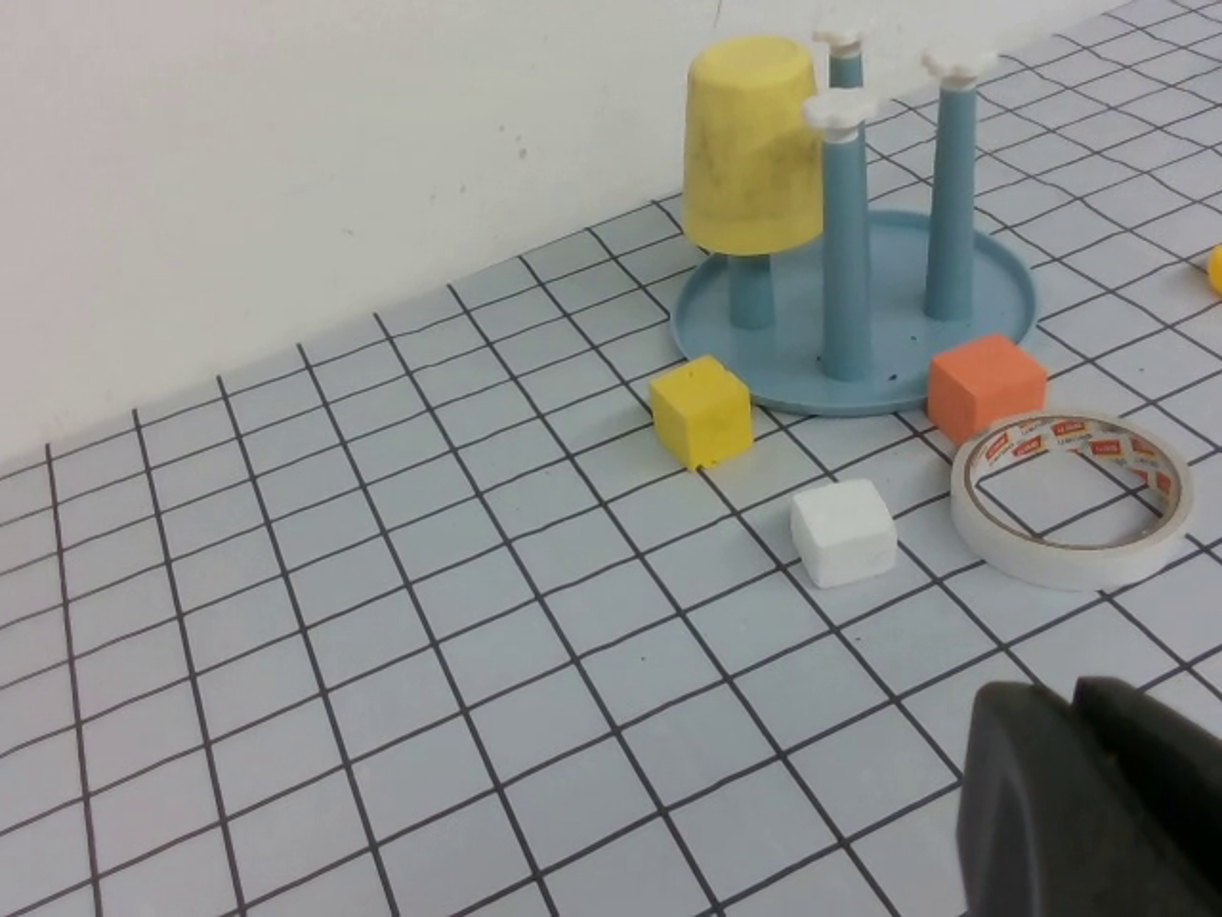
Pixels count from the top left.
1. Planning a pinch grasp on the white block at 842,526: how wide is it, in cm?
3.9 centimeters
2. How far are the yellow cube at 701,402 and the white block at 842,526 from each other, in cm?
9.8 centimeters
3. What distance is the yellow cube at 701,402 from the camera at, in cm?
52.9 centimeters
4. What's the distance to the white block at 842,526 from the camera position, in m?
0.465 meters
